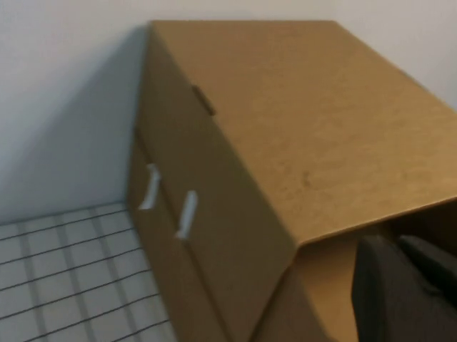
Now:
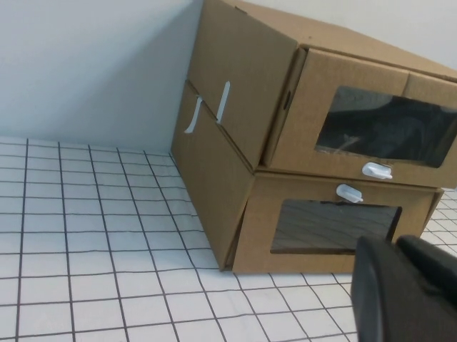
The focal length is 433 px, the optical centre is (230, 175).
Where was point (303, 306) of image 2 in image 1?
out of view
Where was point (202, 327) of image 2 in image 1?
out of view
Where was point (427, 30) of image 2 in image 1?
[410, 15]
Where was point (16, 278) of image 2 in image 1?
out of view
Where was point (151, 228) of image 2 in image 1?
out of view
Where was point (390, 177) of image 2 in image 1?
hidden
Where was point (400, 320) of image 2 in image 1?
on the gripper
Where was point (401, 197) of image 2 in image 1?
hidden
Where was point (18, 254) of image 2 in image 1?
out of view
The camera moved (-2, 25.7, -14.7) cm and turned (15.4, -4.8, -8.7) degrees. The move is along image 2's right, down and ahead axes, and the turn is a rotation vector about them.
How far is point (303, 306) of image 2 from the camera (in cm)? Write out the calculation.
In image 1: out of view, so can't triangulate
Depth ≈ 49.7 cm
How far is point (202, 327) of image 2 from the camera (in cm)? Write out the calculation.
In image 1: out of view, so can't triangulate
Depth ≈ 43.6 cm
